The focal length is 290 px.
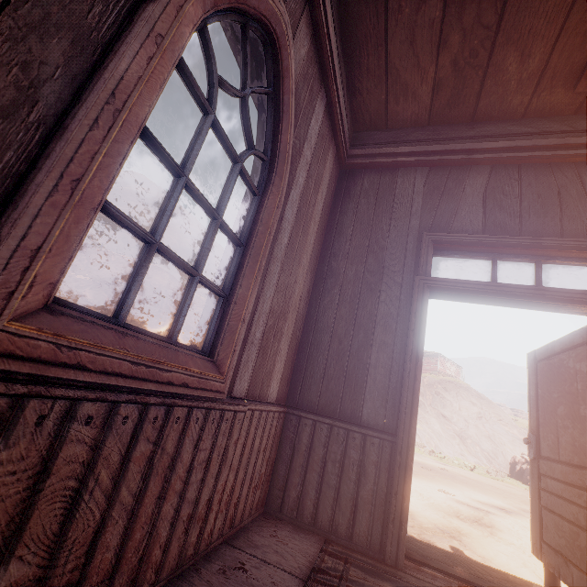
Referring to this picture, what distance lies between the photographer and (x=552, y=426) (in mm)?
3076

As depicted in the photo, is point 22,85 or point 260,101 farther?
point 260,101

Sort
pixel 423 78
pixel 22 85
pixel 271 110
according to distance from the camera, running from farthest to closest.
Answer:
pixel 423 78 → pixel 271 110 → pixel 22 85

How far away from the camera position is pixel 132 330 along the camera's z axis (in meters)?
1.11

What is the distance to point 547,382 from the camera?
3293mm

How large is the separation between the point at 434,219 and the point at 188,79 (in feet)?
8.84

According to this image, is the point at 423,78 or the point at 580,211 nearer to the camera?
the point at 580,211

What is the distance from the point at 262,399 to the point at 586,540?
287 centimetres

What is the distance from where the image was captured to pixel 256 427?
217cm

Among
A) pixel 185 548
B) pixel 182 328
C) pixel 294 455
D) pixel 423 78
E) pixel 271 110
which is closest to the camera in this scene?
pixel 185 548

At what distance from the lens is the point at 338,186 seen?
11.9ft

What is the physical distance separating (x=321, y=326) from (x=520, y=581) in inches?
99.1

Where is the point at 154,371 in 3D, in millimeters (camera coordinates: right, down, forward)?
(-532, 300, 1124)

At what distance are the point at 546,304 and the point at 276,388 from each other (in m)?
2.43

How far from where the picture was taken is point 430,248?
295 cm

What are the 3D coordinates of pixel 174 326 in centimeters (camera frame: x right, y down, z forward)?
(-55, 15, 135)

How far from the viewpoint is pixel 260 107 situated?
198 cm

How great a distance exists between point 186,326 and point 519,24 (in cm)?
3050

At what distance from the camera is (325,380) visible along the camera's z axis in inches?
110

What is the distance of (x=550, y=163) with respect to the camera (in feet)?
9.78

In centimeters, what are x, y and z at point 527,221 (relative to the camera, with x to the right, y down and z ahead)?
(226, -69, 283)

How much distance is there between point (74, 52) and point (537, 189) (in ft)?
12.2

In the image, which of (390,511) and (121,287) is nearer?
(390,511)
